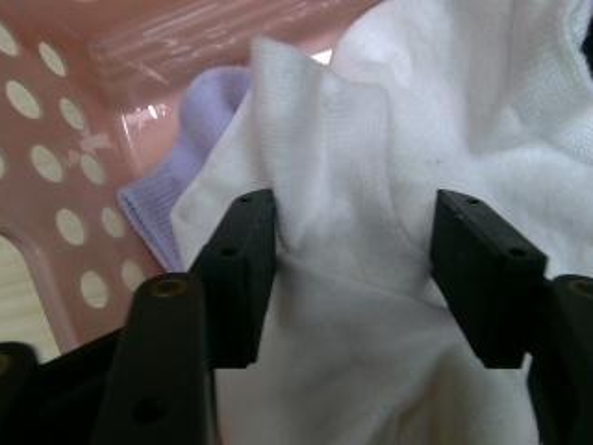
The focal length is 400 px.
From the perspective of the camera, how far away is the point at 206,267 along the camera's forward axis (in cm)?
7.1

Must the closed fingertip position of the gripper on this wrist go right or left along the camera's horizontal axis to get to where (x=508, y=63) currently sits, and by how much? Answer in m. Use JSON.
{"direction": "right", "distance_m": 0.032}

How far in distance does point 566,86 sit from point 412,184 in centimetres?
4.1

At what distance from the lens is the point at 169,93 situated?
12.7 cm

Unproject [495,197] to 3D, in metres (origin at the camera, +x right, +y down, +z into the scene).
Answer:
(0.052, -0.007, 0.102)

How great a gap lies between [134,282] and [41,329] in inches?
2.12

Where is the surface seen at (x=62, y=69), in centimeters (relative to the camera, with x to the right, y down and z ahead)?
(-6.1, -4.0, 11.0)

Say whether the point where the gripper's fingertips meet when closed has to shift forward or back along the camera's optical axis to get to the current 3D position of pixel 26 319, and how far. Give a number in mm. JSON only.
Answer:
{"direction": "forward", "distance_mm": 26}

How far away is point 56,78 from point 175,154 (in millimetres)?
34

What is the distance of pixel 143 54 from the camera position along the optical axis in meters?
0.12

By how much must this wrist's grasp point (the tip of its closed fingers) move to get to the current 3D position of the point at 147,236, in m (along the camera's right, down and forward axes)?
(-0.060, -0.003, 0.004)

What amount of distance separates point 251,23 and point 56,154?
6.6cm

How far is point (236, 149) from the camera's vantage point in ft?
0.33

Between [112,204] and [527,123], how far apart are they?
10.9cm

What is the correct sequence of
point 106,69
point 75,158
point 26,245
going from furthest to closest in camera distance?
1. point 106,69
2. point 75,158
3. point 26,245

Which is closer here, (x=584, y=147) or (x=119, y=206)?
(x=584, y=147)

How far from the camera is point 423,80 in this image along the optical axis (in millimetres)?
108

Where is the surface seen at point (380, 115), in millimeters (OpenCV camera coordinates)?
(21, -26, 98)

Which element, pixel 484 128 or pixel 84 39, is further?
pixel 84 39

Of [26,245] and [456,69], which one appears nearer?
[26,245]

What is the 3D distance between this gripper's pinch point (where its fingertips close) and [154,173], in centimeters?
6.4

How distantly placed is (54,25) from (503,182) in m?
0.13

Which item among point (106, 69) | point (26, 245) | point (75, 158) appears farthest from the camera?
point (106, 69)

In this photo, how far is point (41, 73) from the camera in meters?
0.10

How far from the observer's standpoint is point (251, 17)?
122mm

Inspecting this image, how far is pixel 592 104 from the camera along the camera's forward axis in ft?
0.29

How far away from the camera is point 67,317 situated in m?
0.08
